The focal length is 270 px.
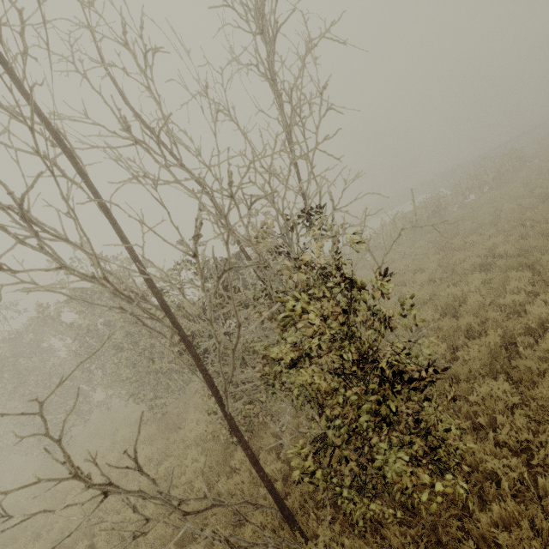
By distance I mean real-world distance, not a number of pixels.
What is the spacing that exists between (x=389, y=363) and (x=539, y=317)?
5738mm

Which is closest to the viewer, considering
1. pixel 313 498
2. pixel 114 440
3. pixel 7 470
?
pixel 313 498

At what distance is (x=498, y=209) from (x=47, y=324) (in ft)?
70.4

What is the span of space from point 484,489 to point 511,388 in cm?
184

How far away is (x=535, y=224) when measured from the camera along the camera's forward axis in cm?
983

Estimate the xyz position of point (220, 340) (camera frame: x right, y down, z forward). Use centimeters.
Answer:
(-61, 76, 313)

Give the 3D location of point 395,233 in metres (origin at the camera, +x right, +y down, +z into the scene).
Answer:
(7.61, -2.55, 17.20)

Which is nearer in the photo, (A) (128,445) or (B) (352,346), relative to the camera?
(B) (352,346)

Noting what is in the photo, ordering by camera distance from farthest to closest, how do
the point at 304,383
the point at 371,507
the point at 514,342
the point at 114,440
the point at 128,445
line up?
the point at 114,440, the point at 128,445, the point at 514,342, the point at 371,507, the point at 304,383

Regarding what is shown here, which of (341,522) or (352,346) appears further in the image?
(341,522)

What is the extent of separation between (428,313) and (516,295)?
6.48 ft

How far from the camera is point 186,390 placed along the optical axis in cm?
1136

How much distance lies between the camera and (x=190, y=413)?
9.45 metres

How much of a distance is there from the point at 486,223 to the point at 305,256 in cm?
1422

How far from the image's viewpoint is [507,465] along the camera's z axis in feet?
11.7

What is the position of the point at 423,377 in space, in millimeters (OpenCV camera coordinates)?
(1196, 823, 2205)

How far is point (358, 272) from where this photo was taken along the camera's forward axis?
48.8 ft

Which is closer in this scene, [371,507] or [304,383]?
[304,383]

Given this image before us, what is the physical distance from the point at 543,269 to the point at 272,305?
7.77m

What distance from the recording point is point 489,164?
23781mm

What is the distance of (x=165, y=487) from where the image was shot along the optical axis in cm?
657

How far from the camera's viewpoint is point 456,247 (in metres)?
10.9
